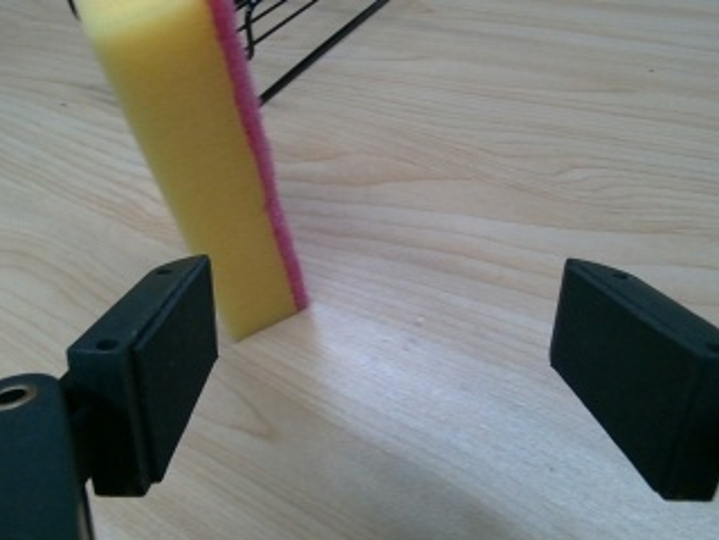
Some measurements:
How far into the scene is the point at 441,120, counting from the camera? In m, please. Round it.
approximately 0.25 m
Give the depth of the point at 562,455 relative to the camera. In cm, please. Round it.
approximately 14 cm
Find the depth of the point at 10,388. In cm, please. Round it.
approximately 6 cm
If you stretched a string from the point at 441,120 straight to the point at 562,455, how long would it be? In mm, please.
approximately 169 mm
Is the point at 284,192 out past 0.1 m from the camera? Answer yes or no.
yes
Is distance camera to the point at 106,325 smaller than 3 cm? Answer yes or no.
no
